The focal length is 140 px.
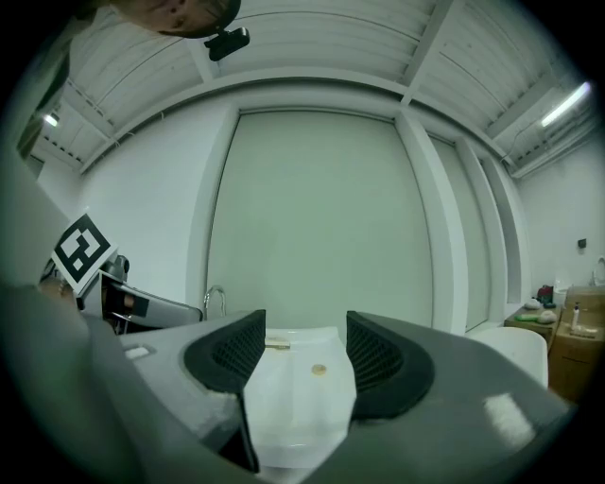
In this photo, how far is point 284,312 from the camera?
730 millimetres

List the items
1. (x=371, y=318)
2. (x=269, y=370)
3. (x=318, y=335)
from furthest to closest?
(x=318, y=335)
(x=269, y=370)
(x=371, y=318)

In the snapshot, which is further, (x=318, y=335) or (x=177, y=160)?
(x=177, y=160)

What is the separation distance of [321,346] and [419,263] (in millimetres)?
808

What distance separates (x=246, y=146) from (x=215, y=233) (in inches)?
27.39

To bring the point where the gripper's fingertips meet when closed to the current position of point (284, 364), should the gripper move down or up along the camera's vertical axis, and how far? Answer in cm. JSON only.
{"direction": "down", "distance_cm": 43.6}

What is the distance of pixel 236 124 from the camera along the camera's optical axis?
98.7cm

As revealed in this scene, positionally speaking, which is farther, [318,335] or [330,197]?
[330,197]

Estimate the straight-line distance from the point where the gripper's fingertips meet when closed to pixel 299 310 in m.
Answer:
0.706

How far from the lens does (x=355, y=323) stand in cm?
8.3

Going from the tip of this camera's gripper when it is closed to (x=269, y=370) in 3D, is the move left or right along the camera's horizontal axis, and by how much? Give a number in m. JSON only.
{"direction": "left", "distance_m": 0.119}

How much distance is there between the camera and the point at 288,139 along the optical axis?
0.948m

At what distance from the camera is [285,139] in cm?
94.8

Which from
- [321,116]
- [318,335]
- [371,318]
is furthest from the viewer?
[321,116]

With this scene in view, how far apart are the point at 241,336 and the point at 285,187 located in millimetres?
890

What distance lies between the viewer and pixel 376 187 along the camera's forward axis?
888 mm

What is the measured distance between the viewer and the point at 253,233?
2.654ft

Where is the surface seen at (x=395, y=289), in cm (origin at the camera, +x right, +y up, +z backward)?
(57.5, -30.0, -76.4)

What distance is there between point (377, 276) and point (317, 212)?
1.720 ft

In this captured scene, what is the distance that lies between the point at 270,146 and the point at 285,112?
0.445m

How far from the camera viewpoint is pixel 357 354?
76 millimetres

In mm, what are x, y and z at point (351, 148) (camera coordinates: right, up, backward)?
(374, 695, -947)

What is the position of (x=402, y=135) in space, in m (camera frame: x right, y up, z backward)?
(0.925, 0.968, -0.984)

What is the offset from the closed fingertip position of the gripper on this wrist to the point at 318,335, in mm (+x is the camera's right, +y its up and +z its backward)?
(82, -378, -480)

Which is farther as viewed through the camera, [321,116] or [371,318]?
[321,116]

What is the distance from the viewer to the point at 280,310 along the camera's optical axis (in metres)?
0.732

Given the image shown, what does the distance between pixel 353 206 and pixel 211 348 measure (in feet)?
3.020
